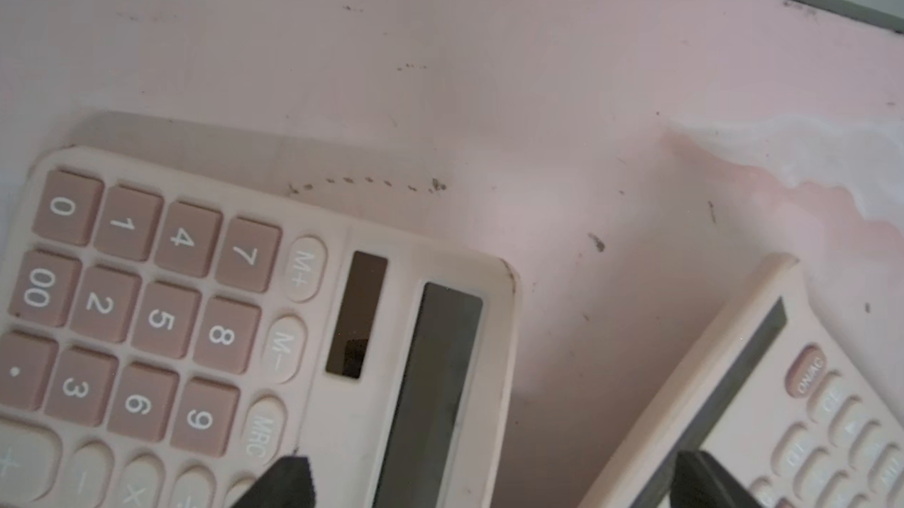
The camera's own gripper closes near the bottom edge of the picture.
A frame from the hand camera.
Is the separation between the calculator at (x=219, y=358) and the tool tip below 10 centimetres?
yes

